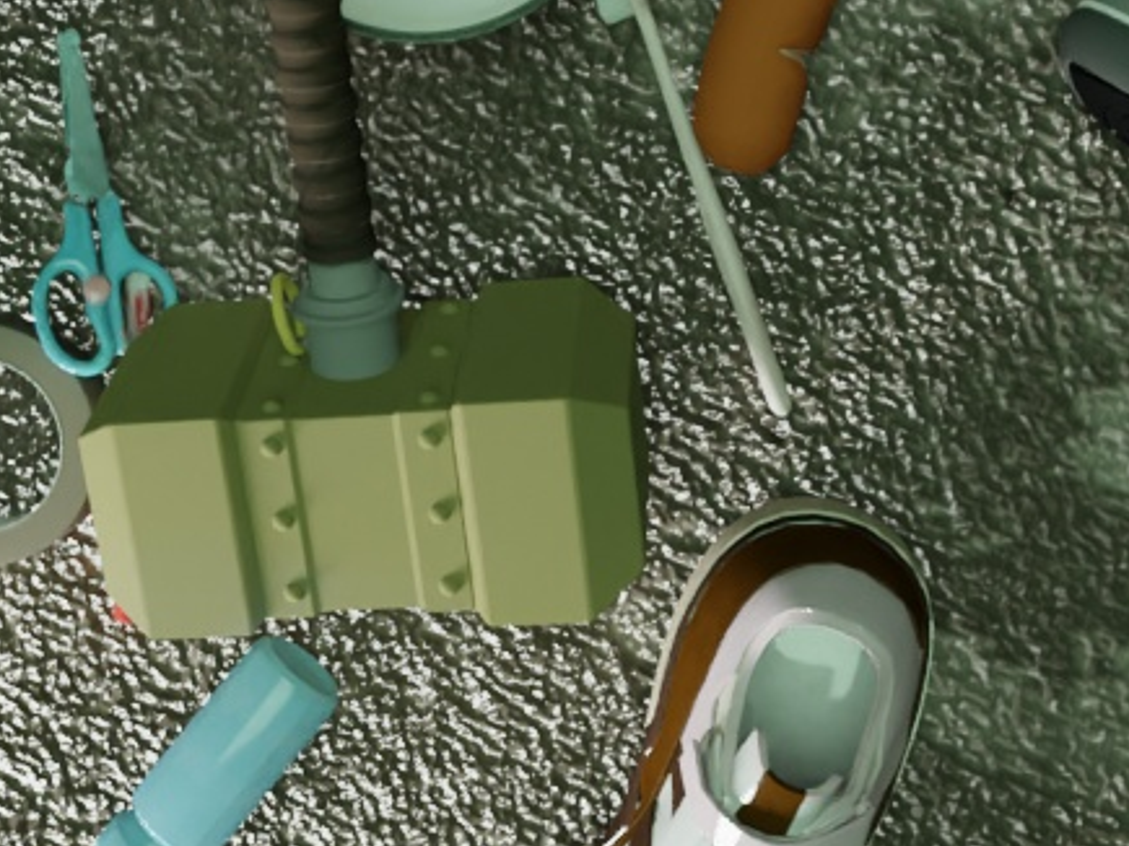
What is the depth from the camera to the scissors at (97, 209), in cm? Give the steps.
Edge pixels: (59, 32), (166, 308)
Actual size across the line of sight ≈ 11.4 cm
Size in pixels = √((166 - 59)² + (308 - 32)²) = 296 px
Focal length ≈ 2380 px
Depth = focal length × actual size / size in pixels = 2380 × 11.4 / 296 = 91.7 cm
